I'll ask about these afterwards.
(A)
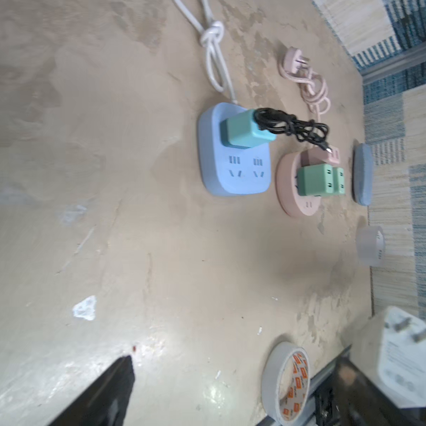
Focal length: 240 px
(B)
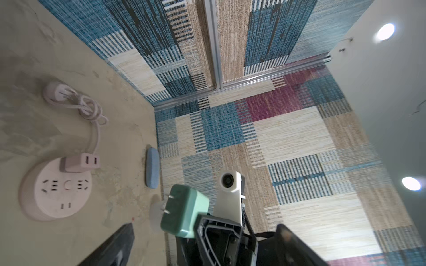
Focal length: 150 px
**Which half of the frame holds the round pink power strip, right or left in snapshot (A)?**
right

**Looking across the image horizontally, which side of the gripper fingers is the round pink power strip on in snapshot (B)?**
left

